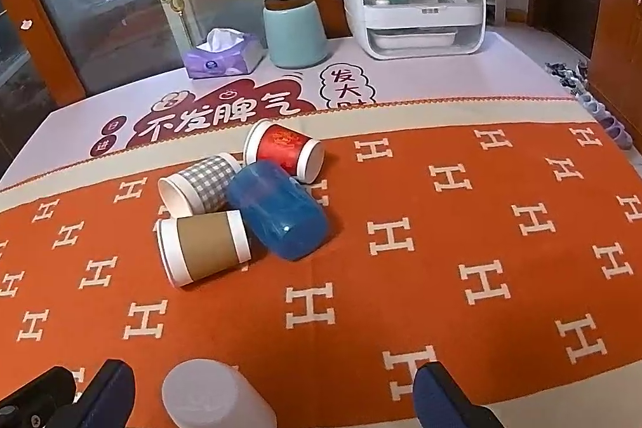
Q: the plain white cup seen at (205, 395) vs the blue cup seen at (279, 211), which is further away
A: the blue cup
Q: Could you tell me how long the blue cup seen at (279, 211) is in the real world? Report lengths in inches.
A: approximately 4.6 inches
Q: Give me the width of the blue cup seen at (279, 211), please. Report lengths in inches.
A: approximately 2.7 inches
